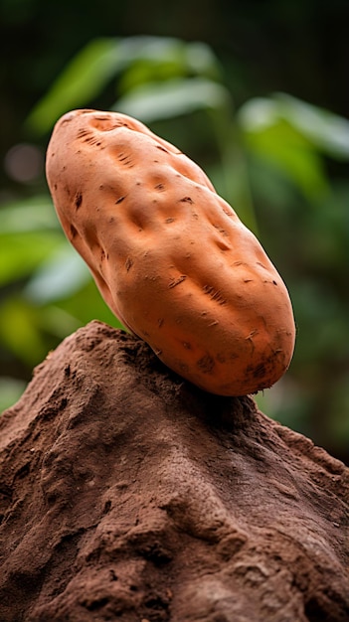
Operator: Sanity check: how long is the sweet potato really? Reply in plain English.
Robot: I'd say 14.7 centimetres.
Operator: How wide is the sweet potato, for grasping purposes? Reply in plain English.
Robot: That'd be about 6.8 centimetres.
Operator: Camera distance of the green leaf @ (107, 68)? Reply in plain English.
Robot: Roughly 96.7 centimetres from the viewpoint.
